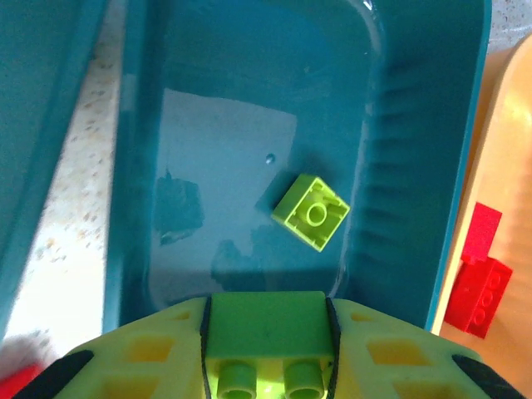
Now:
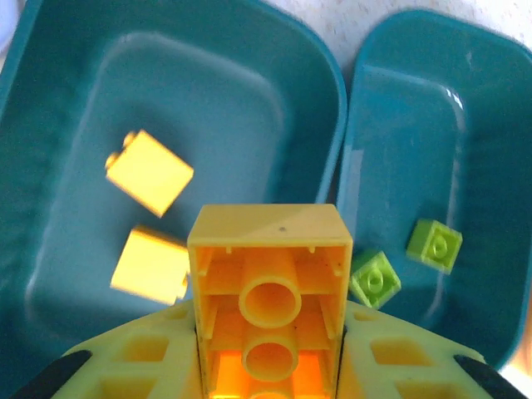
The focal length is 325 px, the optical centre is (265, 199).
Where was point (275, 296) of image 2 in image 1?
moved
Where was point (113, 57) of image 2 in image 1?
out of view
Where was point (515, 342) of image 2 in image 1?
hidden
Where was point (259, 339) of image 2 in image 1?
moved
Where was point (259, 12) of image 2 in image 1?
out of view
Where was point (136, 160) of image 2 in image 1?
out of view
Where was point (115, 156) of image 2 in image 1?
out of view
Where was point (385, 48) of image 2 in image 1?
out of view
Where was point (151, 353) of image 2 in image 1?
on the gripper
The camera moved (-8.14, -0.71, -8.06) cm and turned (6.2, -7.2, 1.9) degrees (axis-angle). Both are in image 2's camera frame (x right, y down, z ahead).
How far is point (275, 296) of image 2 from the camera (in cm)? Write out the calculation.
Same point in image 1: it moved, so can't triangulate
Depth by eye: about 7.1 cm
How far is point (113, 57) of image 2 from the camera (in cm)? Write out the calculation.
Same point in image 1: out of view, so can't triangulate
Depth by eye: about 20.9 cm
